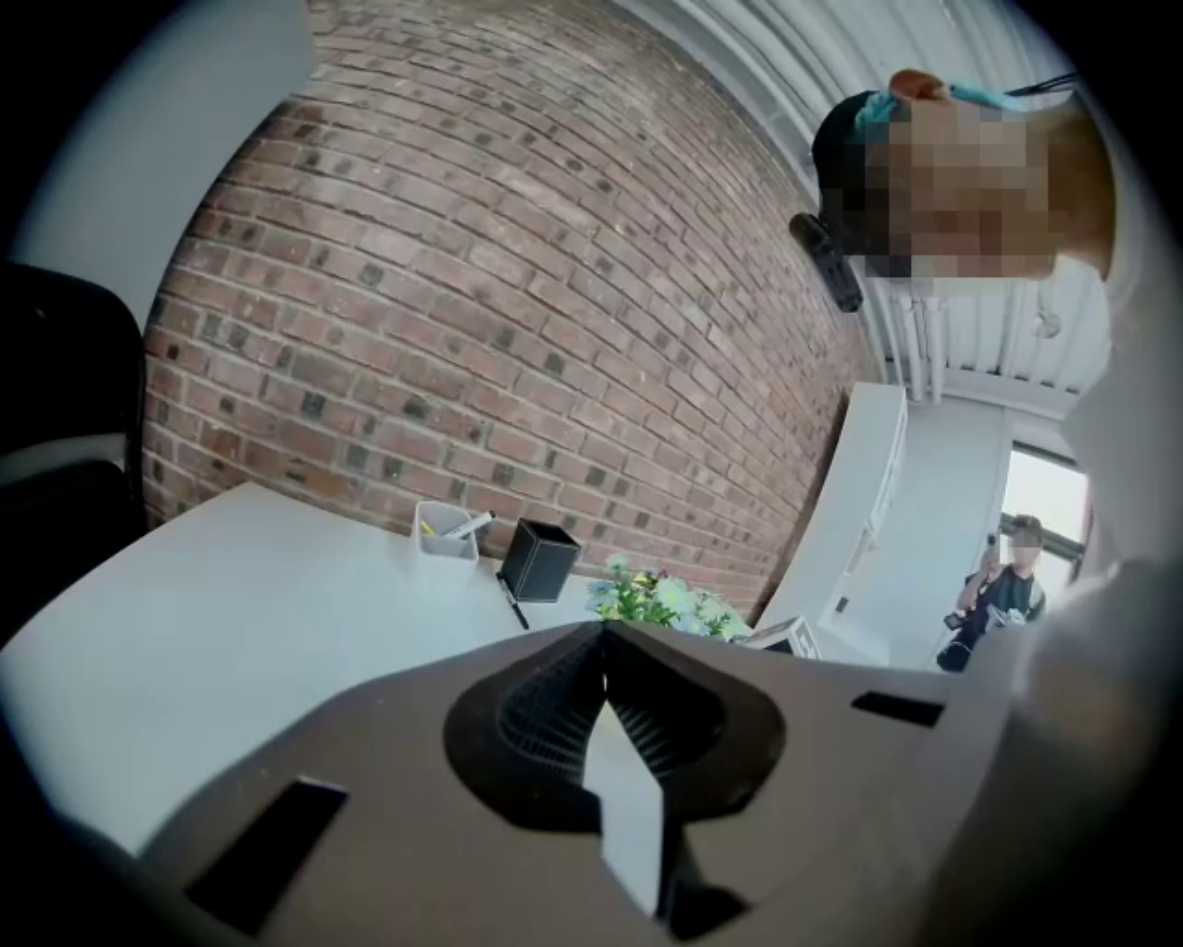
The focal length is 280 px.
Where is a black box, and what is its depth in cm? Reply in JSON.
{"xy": [540, 557], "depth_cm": 42.9}
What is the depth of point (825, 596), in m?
0.923
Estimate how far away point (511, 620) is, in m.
0.380
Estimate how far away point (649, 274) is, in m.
0.538
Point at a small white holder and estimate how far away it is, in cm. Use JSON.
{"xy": [450, 561], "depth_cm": 35.4}
